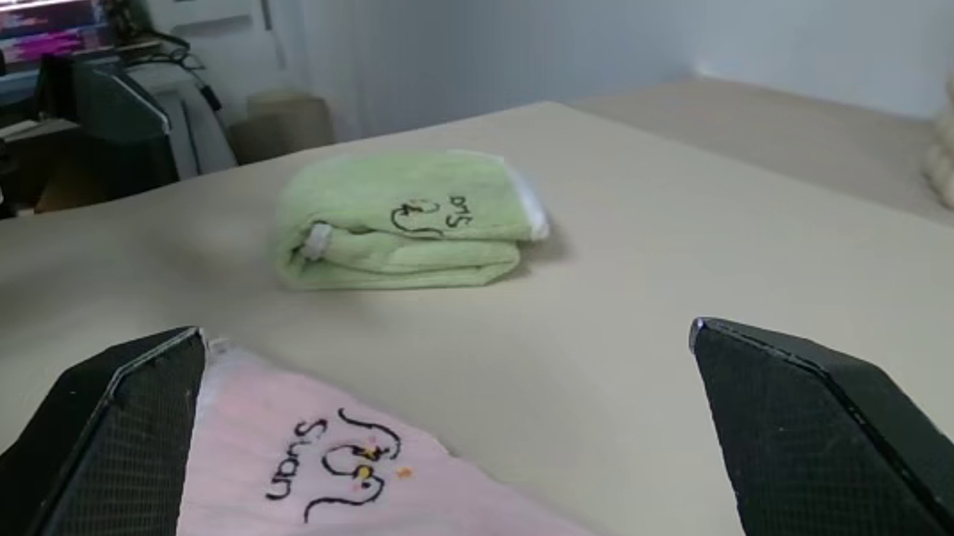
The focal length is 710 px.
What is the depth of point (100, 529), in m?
0.066
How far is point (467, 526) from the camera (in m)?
0.249
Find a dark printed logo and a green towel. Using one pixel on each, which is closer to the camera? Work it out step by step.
Dark printed logo: at (340, 447), depth ≈ 29.6 cm
Green towel: at (396, 219), depth ≈ 42.7 cm
Depths: 29.6 < 42.7
Closer: dark printed logo
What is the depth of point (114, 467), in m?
0.070
